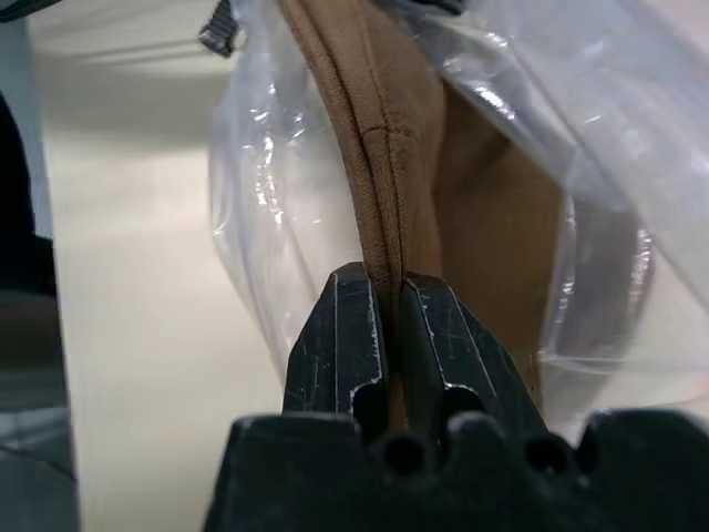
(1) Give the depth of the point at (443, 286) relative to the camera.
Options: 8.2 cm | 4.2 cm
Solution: 8.2 cm
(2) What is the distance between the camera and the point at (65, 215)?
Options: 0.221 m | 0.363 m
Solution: 0.221 m
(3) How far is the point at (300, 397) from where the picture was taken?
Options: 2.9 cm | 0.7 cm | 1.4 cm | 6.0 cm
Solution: 6.0 cm
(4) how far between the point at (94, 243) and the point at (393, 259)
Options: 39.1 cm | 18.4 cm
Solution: 18.4 cm
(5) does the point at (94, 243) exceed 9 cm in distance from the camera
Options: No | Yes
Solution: Yes
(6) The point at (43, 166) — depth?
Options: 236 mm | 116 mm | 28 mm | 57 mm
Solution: 236 mm
